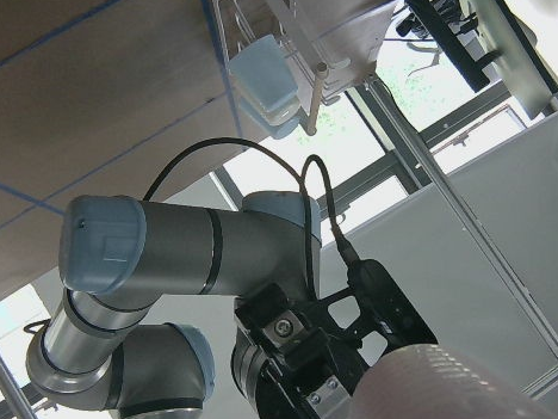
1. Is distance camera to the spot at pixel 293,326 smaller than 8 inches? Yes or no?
No
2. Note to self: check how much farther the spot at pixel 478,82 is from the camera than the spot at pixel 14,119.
17.2 inches
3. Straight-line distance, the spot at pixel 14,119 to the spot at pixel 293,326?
22.1 inches
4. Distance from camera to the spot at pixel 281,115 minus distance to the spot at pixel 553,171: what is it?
-76.9 inches
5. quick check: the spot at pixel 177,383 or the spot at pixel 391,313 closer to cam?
The spot at pixel 391,313
